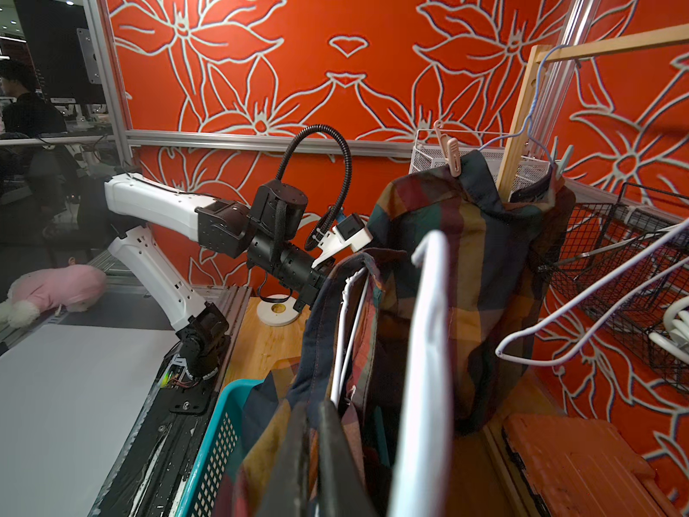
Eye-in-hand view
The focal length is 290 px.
the surface at (x=180, y=306) depth from viewpoint (millimeters) = 522
the surface at (x=37, y=349) distance from lens (millimeters) = 602
the surface at (x=470, y=442) distance from lens (millimeters) = 573
true distance the surface at (x=630, y=30) to the surface at (x=180, y=306) (millimeters) = 952
more distant of the surface at (x=140, y=454) / the surface at (x=493, y=403) = surface at (x=493, y=403)
Euclidean the surface at (x=493, y=403)–the surface at (x=470, y=442) (millimeters) = 81
